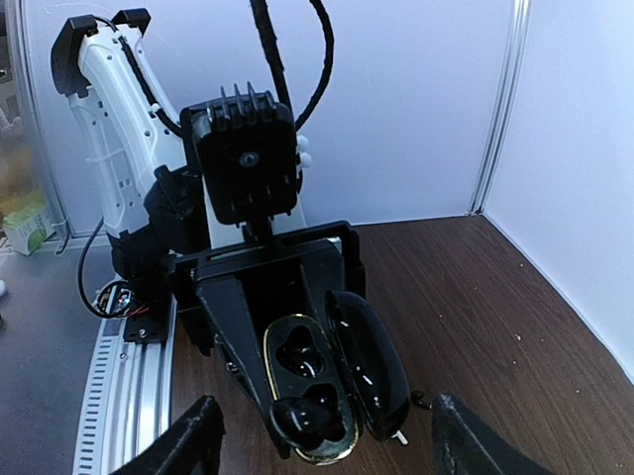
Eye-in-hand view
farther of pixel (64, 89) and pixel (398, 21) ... Pixel (398, 21)
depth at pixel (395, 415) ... 8.6 cm
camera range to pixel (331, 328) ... 11.9 cm
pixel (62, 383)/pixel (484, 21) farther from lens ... Pixel (484, 21)
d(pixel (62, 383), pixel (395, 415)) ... 49.0 cm
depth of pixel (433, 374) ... 41.9 cm
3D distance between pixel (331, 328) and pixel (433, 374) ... 37.1 cm
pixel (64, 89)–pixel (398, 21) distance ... 56.7 cm
